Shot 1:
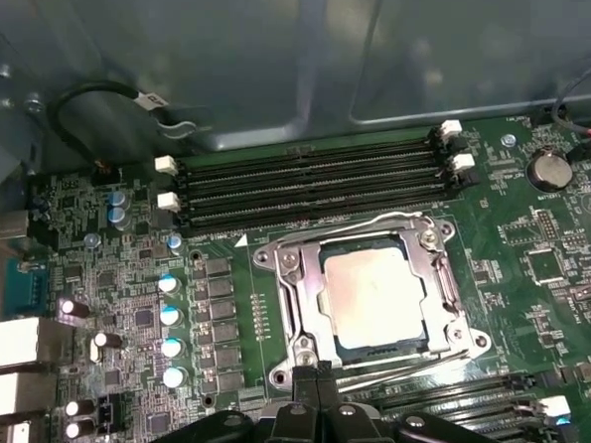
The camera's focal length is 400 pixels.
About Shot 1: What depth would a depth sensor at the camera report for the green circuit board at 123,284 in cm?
Looks like 18.5 cm.
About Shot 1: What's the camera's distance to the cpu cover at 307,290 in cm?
Depth: 18.2 cm.
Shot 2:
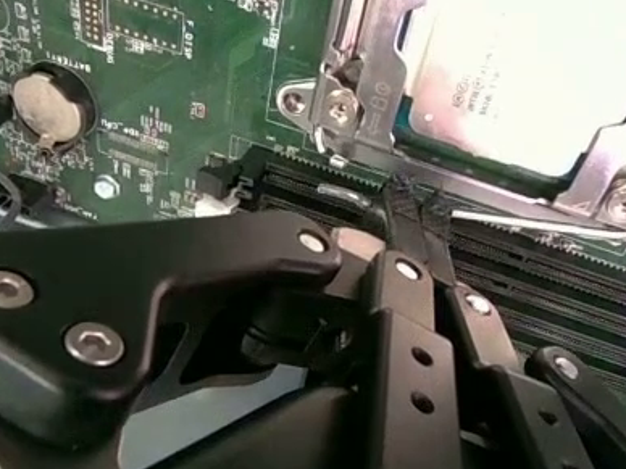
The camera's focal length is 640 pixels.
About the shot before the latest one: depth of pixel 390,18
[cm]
About 15.3 cm.
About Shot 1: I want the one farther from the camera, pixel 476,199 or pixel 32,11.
Pixel 476,199 sits farther back.
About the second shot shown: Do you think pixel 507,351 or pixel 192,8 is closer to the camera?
Pixel 507,351 is the nearer one.
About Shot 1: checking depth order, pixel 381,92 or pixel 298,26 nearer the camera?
Pixel 298,26, I think.
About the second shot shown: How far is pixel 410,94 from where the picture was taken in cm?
Looks like 14.2 cm.
